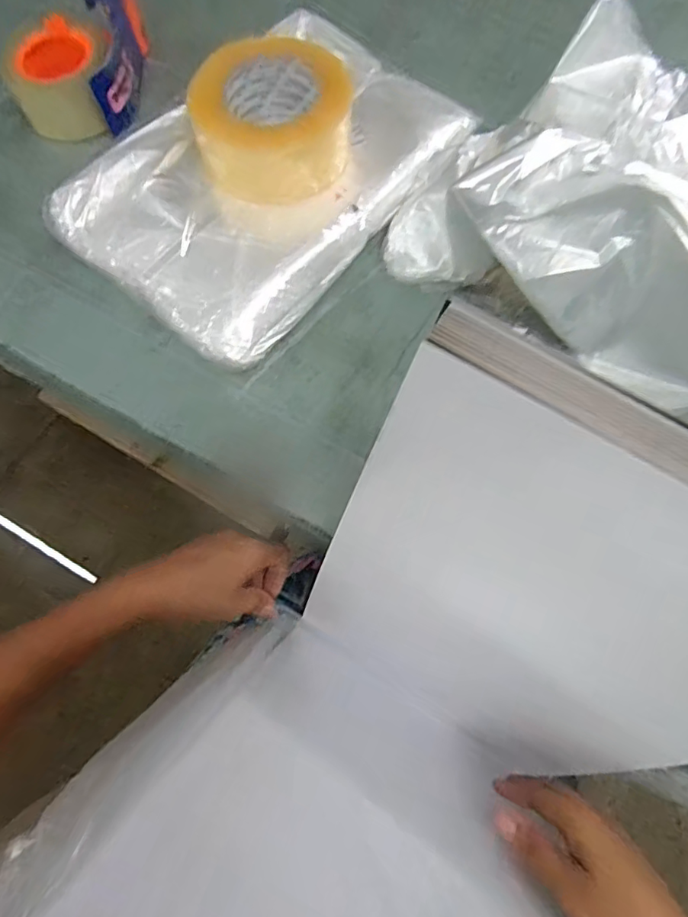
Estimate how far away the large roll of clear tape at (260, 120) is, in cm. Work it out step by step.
Edges: (269, 35), (269, 205)
True size ~ 14.3 cm
Size in the image = 205 - 35 = 170 px
Focal length ~ 510 px
Distance from the camera = focal length * true size / size in the image = 510 * 14.3 / 170 = 42.9 cm
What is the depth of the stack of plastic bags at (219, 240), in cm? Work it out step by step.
Edges: (363, 48), (136, 297)
True size ~ 30.1 cm
Size in the image = sqrt((363 - 136)**2 + (297 - 48)**2) = 337 px
Distance from the camera = focal length * true size / size in the image = 510 * 30.1 / 337 = 45.6 cm
